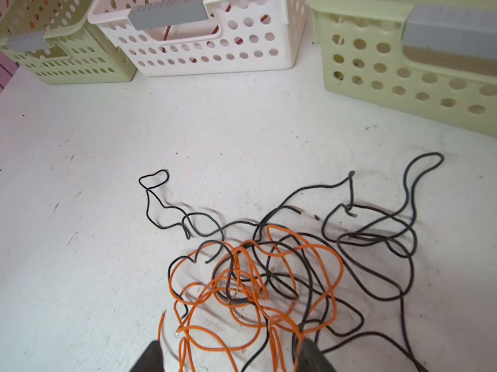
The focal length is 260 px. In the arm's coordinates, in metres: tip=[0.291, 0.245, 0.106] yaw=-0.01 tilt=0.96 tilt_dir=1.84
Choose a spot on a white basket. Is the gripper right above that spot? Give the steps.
White basket: pixel (257, 12)
Spot straight below the gripper: (271, 344)
Gap right in the picture ≈ 0.019 m (as if seen from straight overhead; perspective puts the point's pixel left of the landing spot)
Gap up in the picture ≈ 0.221 m
Picture right, in the arm's axes = (cos(yaw), sin(yaw)) = (cos(-0.01), sin(-0.01)) = (1.000, -0.010)
Picture up, in the arm's axes = (-sin(yaw), cos(yaw)) = (0.010, 1.000)
Move = gap right × picture right + gap up × picture up = 0.019 × (1.000, -0.010) + 0.221 × (0.010, 1.000) = (0.021, 0.221) m
Target = tip + move = (0.291, 0.245) + (0.021, 0.221) = (0.312, 0.466) m
Distance to move = √(0.021² + 0.221²) = 0.222 m
Lined up (within 0.02 m)? 0.222 ≥ 0.02, so no
